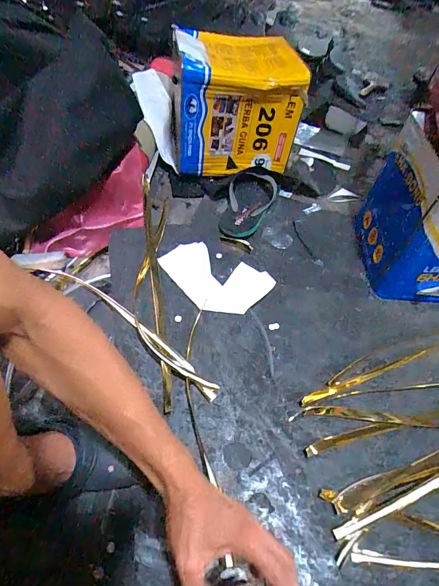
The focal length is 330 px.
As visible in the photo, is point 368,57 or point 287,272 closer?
point 287,272

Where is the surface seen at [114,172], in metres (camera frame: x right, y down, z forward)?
(-0.217, -0.249, 0.691)

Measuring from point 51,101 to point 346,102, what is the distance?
2.508ft

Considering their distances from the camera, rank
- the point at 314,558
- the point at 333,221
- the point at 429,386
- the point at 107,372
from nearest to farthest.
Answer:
the point at 107,372 → the point at 314,558 → the point at 429,386 → the point at 333,221

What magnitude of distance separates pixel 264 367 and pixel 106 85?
571mm

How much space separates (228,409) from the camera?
51.8cm

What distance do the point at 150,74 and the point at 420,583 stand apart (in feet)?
3.390

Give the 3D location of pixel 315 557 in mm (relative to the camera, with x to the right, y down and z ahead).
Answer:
(119, 328, 415)

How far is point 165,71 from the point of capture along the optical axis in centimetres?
80.9

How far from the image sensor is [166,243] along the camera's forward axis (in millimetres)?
668

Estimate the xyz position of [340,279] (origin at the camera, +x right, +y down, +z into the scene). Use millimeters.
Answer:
(246, -28, 680)

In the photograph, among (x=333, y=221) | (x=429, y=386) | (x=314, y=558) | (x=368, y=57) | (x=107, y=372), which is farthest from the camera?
(x=368, y=57)

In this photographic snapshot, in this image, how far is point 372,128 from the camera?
3.405 ft

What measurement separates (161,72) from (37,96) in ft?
1.073

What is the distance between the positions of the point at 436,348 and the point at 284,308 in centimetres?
27.9

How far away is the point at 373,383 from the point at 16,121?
83.6cm

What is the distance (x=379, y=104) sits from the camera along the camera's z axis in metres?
0.991

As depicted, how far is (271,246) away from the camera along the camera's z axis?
0.724 metres

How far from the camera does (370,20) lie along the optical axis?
6.156 feet

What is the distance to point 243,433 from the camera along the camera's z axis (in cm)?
50.0

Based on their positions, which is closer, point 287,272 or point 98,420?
point 98,420

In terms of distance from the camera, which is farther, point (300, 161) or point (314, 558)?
point (300, 161)

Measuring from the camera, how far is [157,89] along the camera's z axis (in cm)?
80.2
